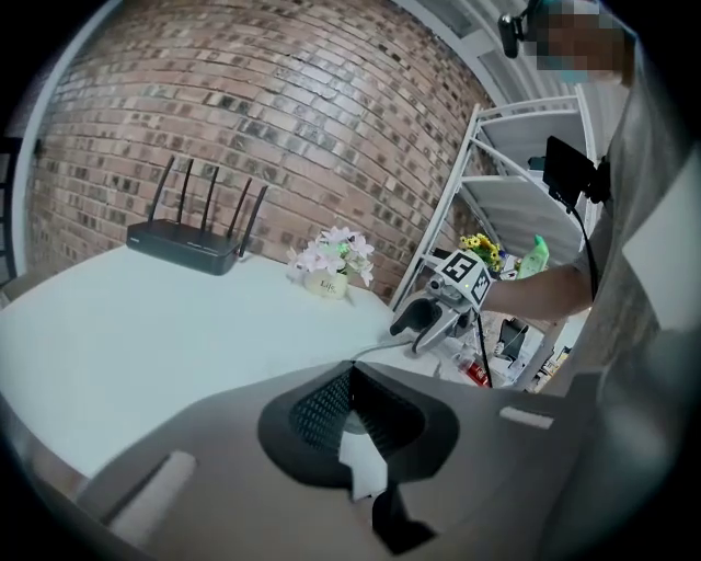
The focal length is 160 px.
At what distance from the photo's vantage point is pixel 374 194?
593 mm

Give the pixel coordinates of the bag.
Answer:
[362, 461]

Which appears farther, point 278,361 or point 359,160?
point 359,160

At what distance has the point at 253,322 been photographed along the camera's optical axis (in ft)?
0.78

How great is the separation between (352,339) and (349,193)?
1.632 ft

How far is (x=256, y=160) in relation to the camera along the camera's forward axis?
0.42 m

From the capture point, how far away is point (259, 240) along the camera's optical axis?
51.6cm

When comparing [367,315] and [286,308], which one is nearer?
[286,308]

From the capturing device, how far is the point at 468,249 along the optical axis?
0.64 meters

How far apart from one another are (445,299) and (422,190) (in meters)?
0.60

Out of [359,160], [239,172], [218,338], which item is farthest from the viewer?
[359,160]

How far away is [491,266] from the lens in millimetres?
596

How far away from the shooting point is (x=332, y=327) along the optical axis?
1.095 ft

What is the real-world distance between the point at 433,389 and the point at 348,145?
0.68 metres

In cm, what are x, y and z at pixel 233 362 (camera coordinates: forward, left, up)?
(15.8, 13.5, -9.8)

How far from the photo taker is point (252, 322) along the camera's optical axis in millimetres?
235

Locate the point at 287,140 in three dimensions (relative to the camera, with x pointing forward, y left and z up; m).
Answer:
(0.425, 0.201, 0.451)

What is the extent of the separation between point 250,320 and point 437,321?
0.31 meters
